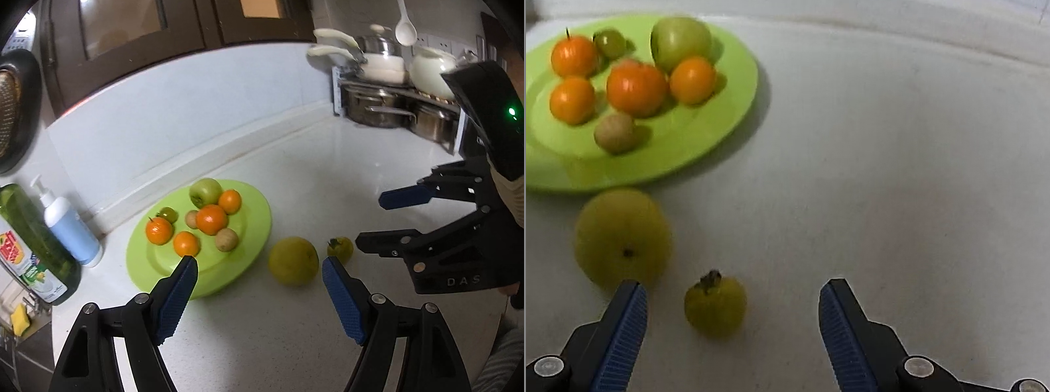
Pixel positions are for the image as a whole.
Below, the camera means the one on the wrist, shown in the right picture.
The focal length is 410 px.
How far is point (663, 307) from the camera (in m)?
0.196
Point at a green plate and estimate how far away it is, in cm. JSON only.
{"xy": [528, 114], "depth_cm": 29.3}
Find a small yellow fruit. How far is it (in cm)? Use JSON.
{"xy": [716, 304], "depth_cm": 17.1}
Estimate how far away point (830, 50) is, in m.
0.357
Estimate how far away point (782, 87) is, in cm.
31.7
